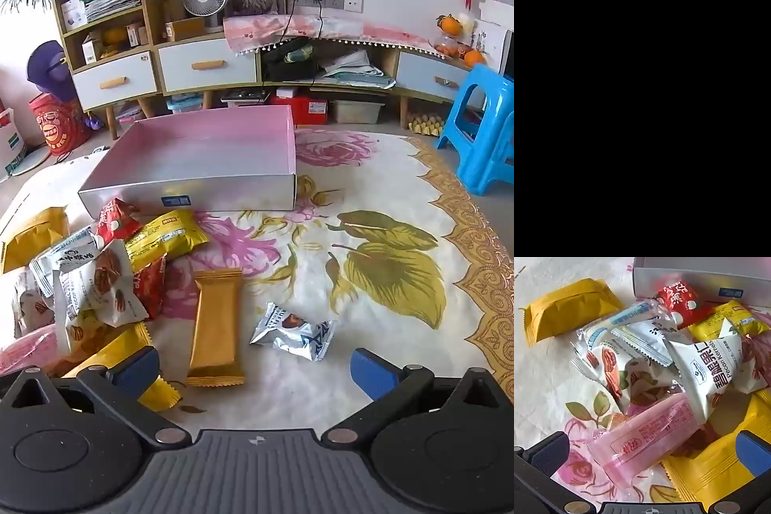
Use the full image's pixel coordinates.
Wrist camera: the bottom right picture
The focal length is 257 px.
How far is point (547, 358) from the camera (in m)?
0.272
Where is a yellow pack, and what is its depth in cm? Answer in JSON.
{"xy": [725, 459], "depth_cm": 17.7}
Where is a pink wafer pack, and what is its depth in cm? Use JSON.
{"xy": [647, 436], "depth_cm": 18.3}
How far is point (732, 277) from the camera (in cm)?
29.2
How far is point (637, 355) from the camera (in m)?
0.215
